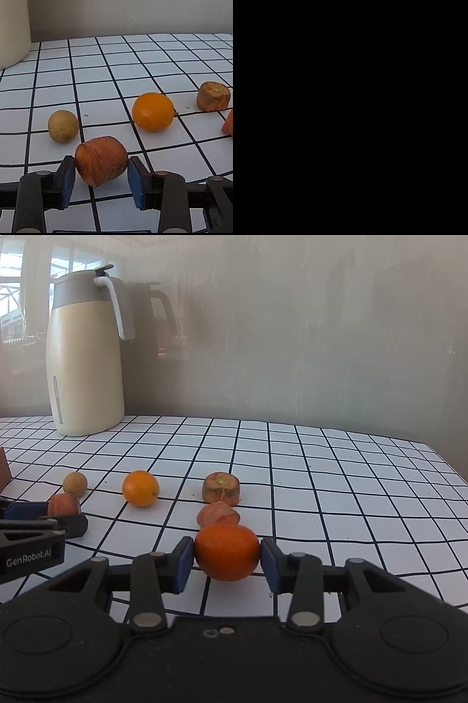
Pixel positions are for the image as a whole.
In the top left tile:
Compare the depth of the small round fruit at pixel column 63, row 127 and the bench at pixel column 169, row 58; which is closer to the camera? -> The small round fruit sits closer.
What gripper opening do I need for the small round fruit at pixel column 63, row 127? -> 2.5 cm wide.
